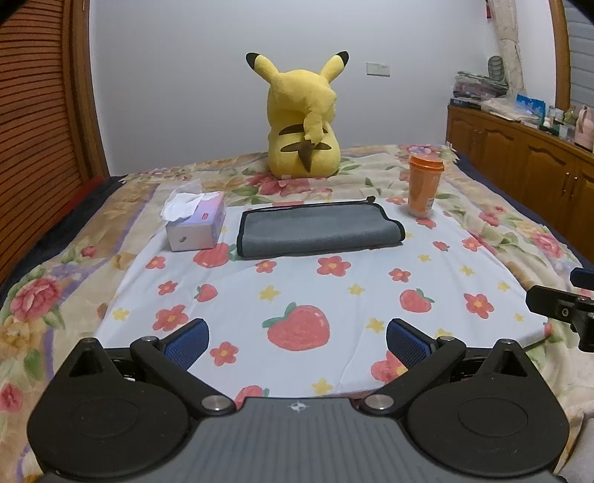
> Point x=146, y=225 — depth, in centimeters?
Maybe 60.0 cm.
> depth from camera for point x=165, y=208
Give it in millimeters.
Close to 469 mm.
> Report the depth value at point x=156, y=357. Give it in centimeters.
7.8 cm from the camera.
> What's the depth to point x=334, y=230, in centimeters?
Somewhere near 49.7 cm.
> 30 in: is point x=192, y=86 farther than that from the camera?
Yep
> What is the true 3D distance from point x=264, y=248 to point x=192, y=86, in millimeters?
roughly 1571 mm
